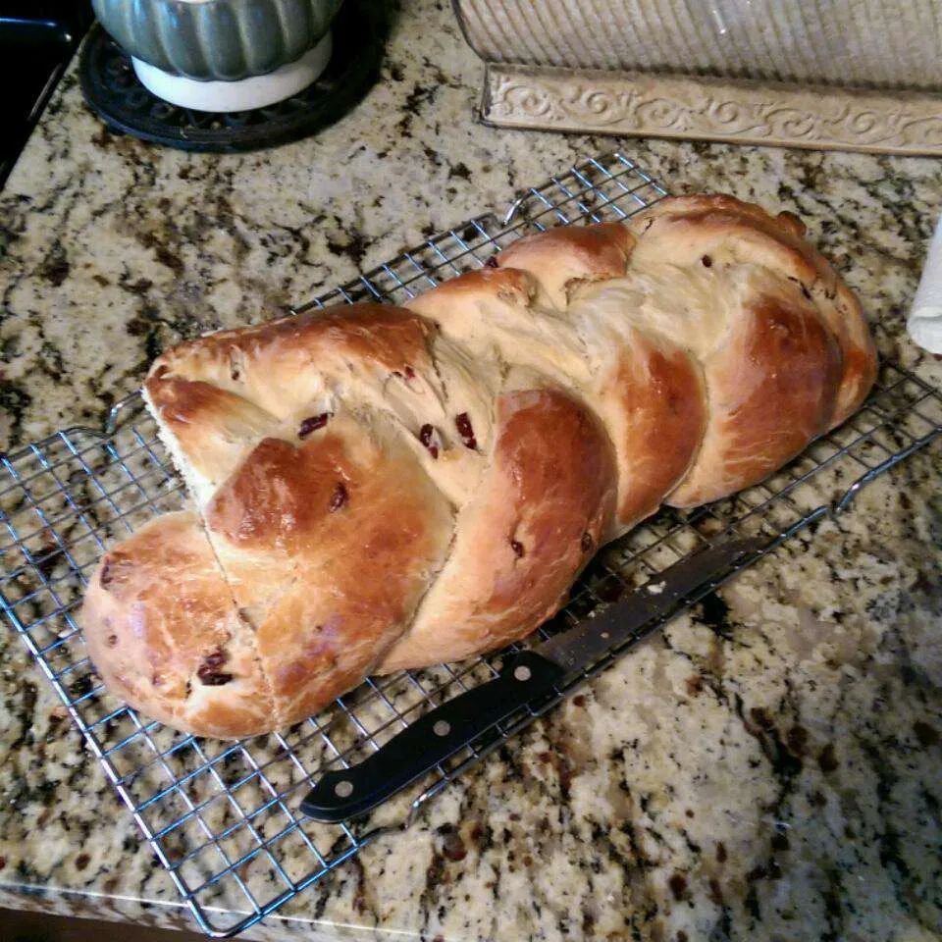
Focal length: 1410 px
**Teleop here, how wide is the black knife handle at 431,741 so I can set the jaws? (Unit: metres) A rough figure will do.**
Looks like 0.02 metres.

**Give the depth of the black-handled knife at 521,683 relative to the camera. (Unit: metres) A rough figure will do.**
0.58 metres or so.

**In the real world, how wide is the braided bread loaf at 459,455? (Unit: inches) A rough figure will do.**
About 5 inches, judging by the image.

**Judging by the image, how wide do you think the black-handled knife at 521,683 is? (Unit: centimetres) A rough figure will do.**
2 centimetres

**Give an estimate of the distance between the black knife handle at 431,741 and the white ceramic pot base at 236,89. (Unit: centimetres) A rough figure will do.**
Best guess: 41 centimetres.

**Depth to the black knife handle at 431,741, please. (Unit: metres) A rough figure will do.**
Around 0.56 metres.

